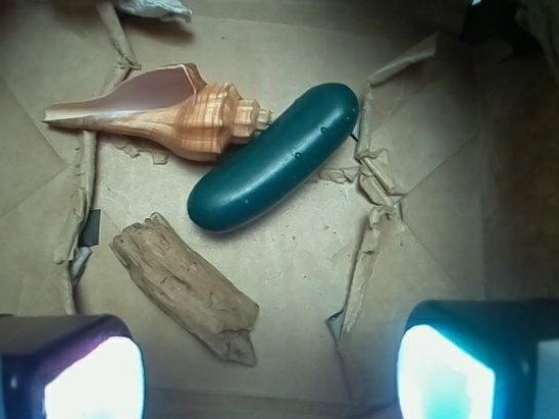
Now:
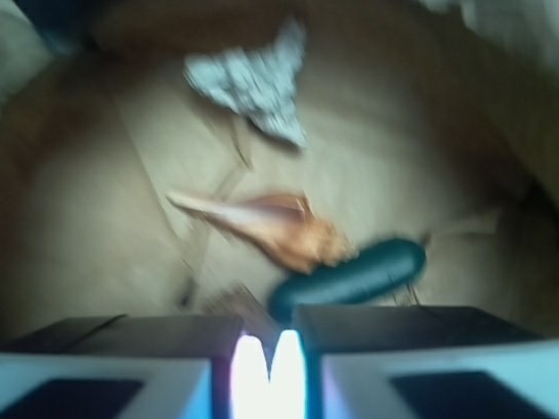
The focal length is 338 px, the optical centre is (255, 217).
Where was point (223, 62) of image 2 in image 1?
out of view
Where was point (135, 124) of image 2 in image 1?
[0, 55]
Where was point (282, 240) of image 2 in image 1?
[175, 119]
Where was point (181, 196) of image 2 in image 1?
[56, 113]
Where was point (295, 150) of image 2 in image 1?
[182, 32]
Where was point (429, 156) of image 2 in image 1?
[341, 8]
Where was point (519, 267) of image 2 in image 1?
[483, 103]
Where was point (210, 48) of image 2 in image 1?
out of view
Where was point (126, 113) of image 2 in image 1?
out of view
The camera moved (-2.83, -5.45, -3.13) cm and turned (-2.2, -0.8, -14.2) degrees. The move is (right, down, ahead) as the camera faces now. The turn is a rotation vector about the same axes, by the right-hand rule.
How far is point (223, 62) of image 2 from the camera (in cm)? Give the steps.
Match in image 1: out of view, so can't triangulate
Depth by eye ~ 13.9 cm
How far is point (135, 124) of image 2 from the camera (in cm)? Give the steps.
Match in image 1: (0, 55)
Lens distortion: too large to triangulate
Depth by eye ~ 16.4 cm
